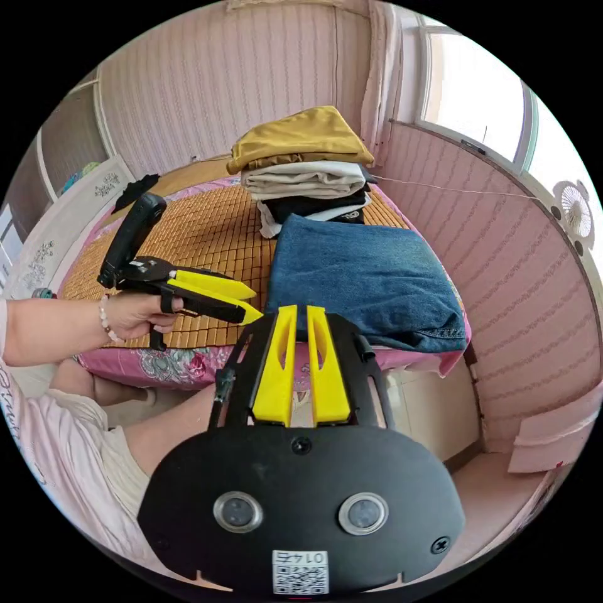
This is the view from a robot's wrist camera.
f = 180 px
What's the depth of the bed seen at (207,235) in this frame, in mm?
547
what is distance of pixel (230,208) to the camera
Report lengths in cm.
63.6
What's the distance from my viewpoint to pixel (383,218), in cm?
58.0
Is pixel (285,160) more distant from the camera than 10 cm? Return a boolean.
True
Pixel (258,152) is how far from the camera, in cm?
29.1
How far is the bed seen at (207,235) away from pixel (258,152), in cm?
36.2
